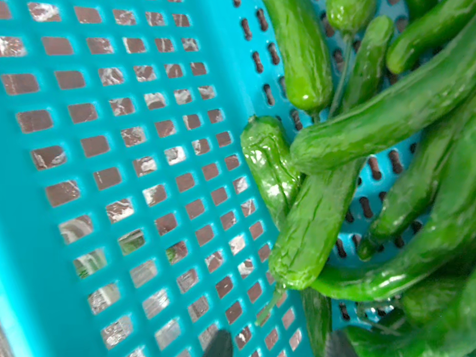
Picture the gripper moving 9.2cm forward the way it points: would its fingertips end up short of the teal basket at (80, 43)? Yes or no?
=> no
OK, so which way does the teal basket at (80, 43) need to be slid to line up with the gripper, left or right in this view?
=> right
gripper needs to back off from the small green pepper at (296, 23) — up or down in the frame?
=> down
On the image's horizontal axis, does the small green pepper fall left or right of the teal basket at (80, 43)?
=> right
